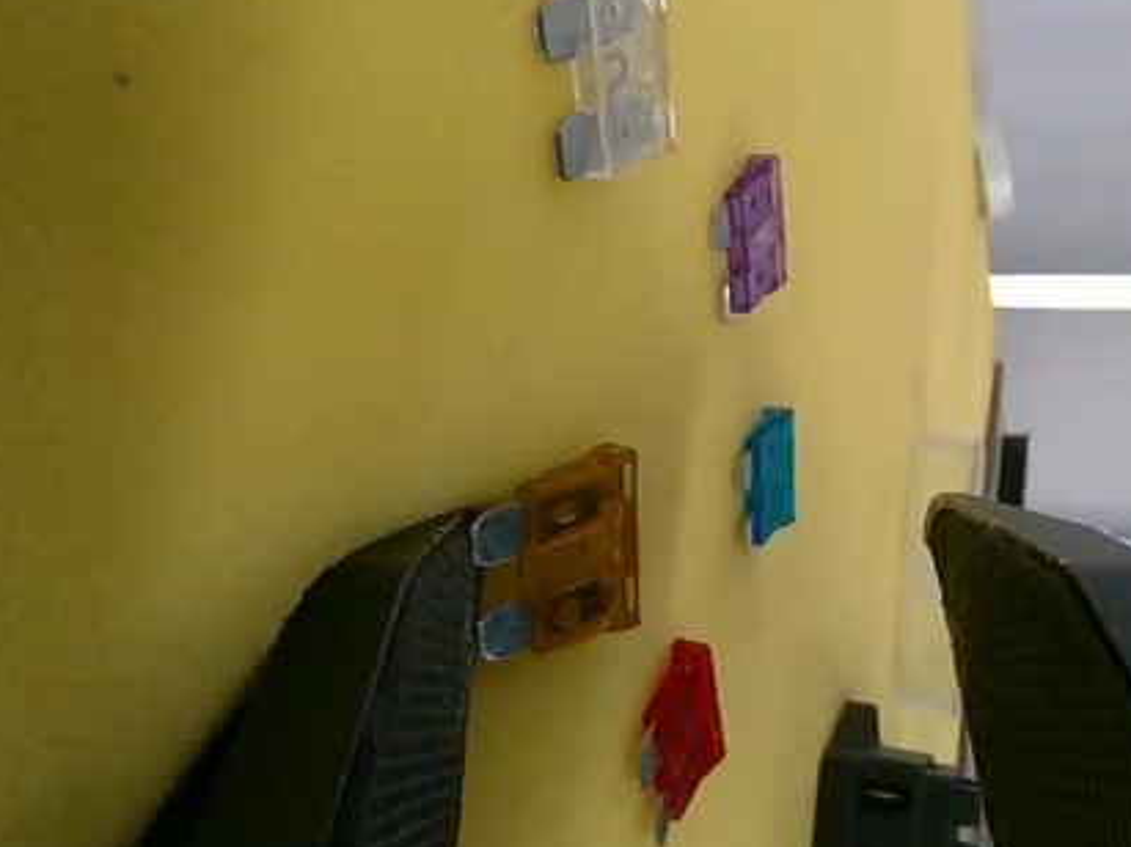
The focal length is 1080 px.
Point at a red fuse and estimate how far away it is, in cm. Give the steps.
Position in the image: (686, 735)
Edge pixels: (676, 822), (693, 641)
Span in pixels = √((693 - 676)² + (822 - 641)²) = 182 px
Actual span ≈ 2.2 cm
Depth = focal length · actual span / span in pixels = 1080 · 2.2 / 182 = 13.1 cm
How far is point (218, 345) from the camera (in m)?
0.066
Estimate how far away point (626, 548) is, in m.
0.100
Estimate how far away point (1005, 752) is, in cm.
8.1
